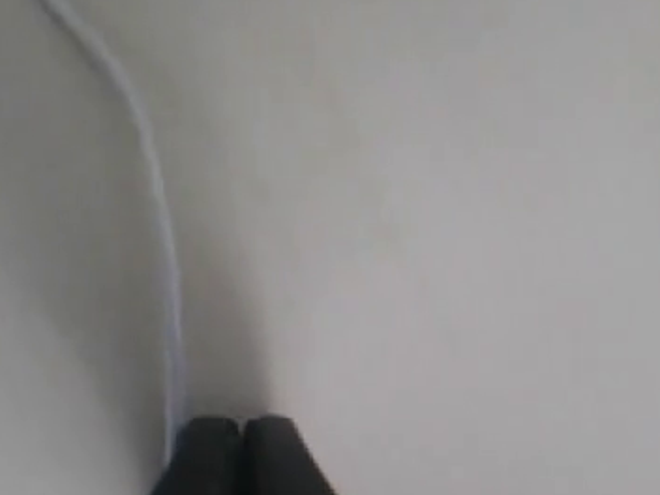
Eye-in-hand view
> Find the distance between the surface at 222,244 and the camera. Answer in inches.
5.0 in
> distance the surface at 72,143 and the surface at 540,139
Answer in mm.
66 mm
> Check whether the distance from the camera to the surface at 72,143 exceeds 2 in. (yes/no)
Yes
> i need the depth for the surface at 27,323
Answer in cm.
12.0 cm
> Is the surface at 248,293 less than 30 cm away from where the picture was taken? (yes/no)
Yes
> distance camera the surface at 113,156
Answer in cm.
12.4 cm
